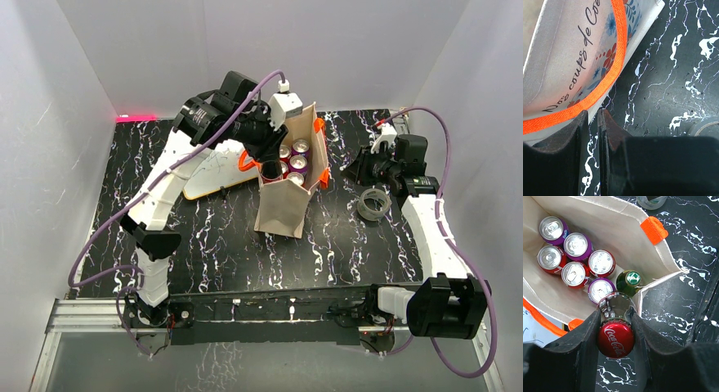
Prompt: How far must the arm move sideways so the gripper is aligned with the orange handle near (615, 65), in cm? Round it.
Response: I'd say 3 cm right.

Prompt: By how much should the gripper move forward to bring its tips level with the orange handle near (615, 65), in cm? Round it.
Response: 9 cm.

